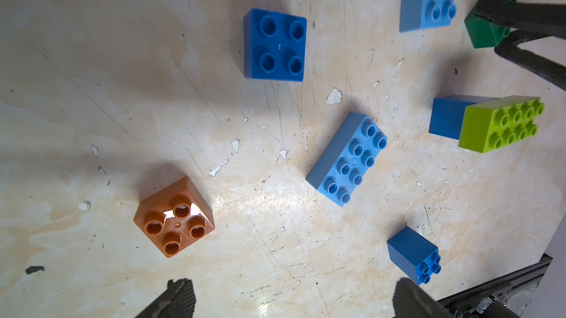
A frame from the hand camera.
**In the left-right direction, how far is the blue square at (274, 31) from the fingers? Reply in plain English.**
Probably 9 millimetres left.

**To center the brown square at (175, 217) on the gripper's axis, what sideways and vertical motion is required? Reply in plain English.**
I'd say 66 millimetres left and 8 millimetres up.

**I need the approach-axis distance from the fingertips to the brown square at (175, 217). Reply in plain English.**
Roughly 38 millimetres ahead of the tips.

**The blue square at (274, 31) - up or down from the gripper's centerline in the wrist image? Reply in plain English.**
Up, as the camera sees it.

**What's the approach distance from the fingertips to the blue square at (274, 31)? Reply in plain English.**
68 millimetres.

